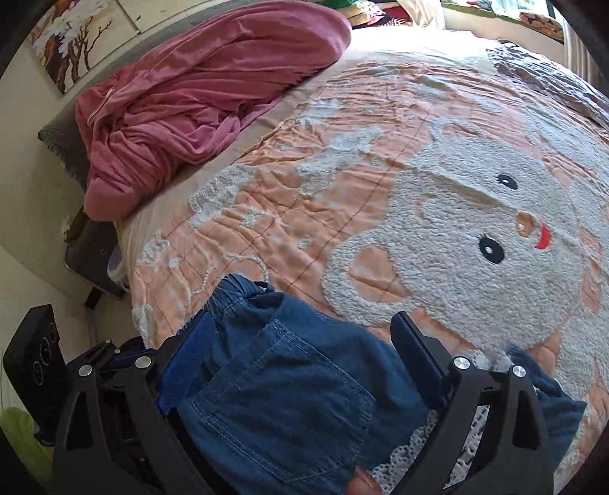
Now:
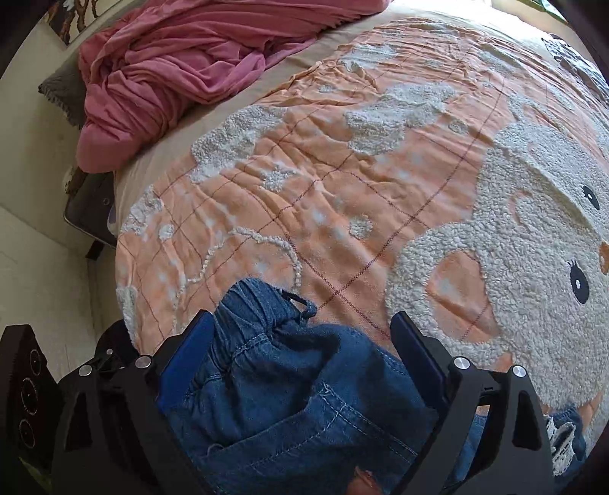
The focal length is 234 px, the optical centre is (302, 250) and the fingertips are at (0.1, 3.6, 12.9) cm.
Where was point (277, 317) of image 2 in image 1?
[250, 290]
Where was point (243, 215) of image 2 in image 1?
[229, 245]
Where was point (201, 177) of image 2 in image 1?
[197, 223]
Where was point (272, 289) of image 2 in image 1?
[248, 280]
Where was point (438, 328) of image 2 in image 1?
[359, 296]
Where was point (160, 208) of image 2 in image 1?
[167, 247]
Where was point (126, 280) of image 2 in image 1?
[142, 301]
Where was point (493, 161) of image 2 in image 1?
[403, 180]
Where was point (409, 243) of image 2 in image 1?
[336, 247]
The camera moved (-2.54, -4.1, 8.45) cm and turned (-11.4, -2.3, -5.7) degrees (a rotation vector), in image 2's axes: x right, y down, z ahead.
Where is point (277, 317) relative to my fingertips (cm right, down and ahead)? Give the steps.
Match in image 1: (250, 290)
Lens distortion: small
Without the rotation = (250, 290) rotated by (11.4, 2.3, 5.7) degrees = (259, 238)
Disparity in y = 238 − 317 = -79 px
Pixels from centre = 238 − 250 = -12 px
Depth = (focal length × move down − pixels from centre × move ahead) / disparity = (234 × (-4.1) − (-12) × 8.45) / (-79) = (-959.4 − (-101.4)) / (-79) = -858 / (-79) = 10.9 cm
Right of the camera = (x − centre x) × depth / focal length = (277 − 302) × 10.9 / 234 = -1.2 cm
Down from the camera = (y − centre y) × depth / focal length = (317 − 250) × 10.9 / 234 = 3.1 cm
Offset = (right, down, depth) − fingertips = (-1.2, 3.1, 10.9) − (0.1, 3.6, 12.9) = (-1.3, -0.5, -2.0) cm
Between the fingers? yes
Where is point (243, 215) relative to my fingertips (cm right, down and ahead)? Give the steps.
Match in image 1: (229, 245)
Lens distortion: small
Without the rotation = (229, 245) rotated by (11.4, 2.3, 5.7) degrees = (241, 191)
Disparity in y = 191 − 215 = -24 px
Pixels from centre = 191 − 250 = -59 px
Depth = (focal length × move down − pixels from centre × move ahead) / disparity = (234 × (-4.1) − (-59) × 8.45) / (-24) = (-959.4 − (-498.55)) / (-24) = -460.85 / (-24) = 19.2 cm
Right of the camera ≈ -5.0 cm
Down from the camera ≈ -3.0 cm
Offset = (right, down, depth) − fingertips = (-5.0, -3.0, 19.2) − (0.1, 3.6, 12.9) = (-5.1, -6.6, 6.3) cm
Between the fingers? no
